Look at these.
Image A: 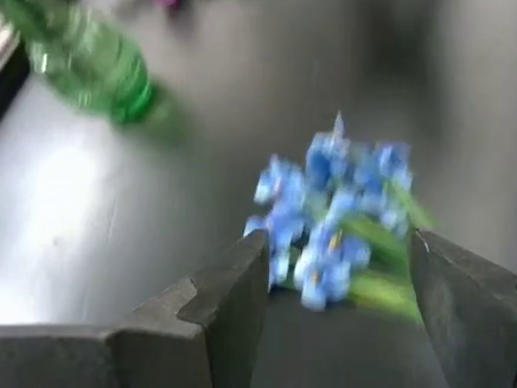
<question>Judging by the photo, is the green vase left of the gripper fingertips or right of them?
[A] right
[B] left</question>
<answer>[B]</answer>
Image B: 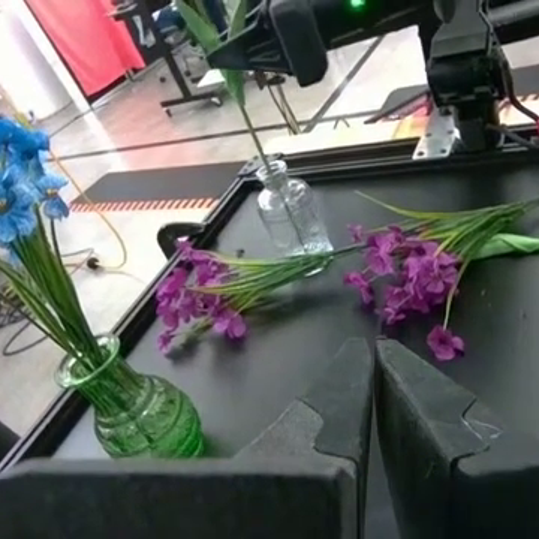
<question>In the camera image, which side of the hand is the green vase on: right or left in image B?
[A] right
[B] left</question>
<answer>[B]</answer>
